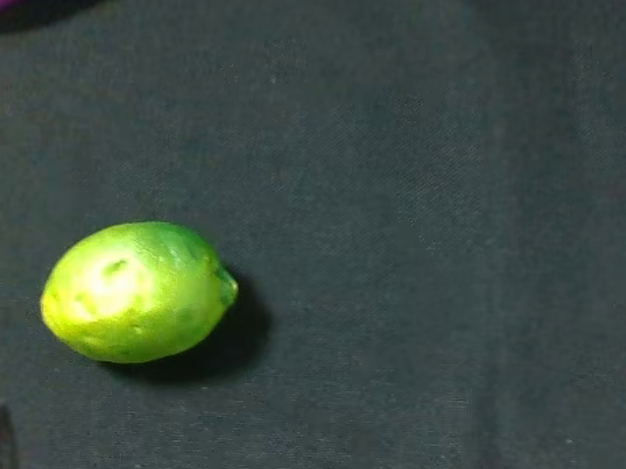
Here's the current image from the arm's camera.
Input: what is distance of the yellow-green fruit near (138, 293) to the camera
Output: 35.9 cm
Input: Report the point-to-point distance between the spot at pixel (67, 445) and the yellow-green fruit near (138, 293).
Output: 8.7 cm
Input: How far is the spot at pixel (246, 15) from where the picture was taken?
Output: 48.8 cm
Input: What distance separates the spot at pixel (246, 15) from the spot at pixel (476, 316)?
Output: 22.0 cm
Input: Find the distance between the spot at pixel (116, 197) and the camera.
Output: 43.9 cm
